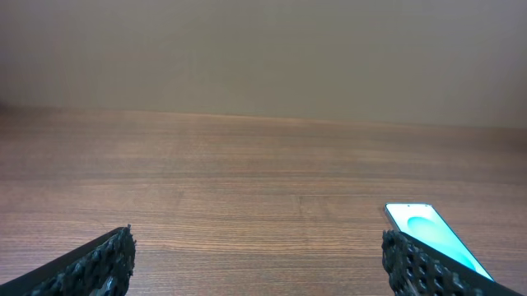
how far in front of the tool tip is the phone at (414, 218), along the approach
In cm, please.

20.7 centimeters.

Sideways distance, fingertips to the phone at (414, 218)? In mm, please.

201 millimeters right.

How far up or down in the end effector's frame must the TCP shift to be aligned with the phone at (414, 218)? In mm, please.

167 millimeters down.

